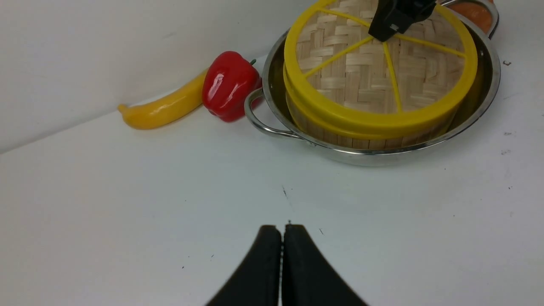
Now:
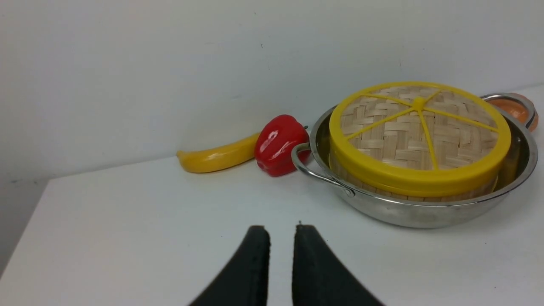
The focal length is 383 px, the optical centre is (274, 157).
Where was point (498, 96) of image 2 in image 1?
[462, 0]
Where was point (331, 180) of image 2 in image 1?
[290, 133]
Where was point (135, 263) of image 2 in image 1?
[100, 246]
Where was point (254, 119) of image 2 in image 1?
[197, 56]
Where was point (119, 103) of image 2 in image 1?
[33, 65]
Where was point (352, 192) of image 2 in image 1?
[313, 144]
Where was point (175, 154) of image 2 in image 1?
[116, 108]
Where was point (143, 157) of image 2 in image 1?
[81, 116]
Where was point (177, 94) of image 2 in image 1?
[99, 44]
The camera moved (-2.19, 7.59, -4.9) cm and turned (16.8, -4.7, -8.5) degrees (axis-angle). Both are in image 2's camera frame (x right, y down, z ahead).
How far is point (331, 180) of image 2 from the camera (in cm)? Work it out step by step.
Match in image 1: (290, 133)
Lens distortion: small
With the camera's turn undone = (290, 133) rotated by (-16.8, 4.7, 8.5) degrees = (318, 252)
Disparity in y = 252 - 180 = 72 px
Pixels from centre = 252 - 157 = 95 px
Depth = (focal length * move down - pixels from centre * move ahead) / disparity = (383 * 7.59 - 95 * (-4.9)) / 72 = (2906.97 - (-465.5)) / 72 = 3372.47 / 72 = 46.8 cm
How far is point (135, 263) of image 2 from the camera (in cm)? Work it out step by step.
Match in image 1: (100, 246)
Lens distortion: small
With the camera's turn undone = (100, 246) rotated by (-16.8, 4.7, 8.5) degrees = (100, 343)
Disparity in y = 343 - 263 = 80 px
Pixels from centre = 343 - 157 = 186 px
Depth = (focal length * move down - pixels from centre * move ahead) / disparity = (383 * 7.59 - 186 * (-4.9)) / 80 = (2906.97 - (-911.4)) / 80 = 3818.37 / 80 = 47.7 cm
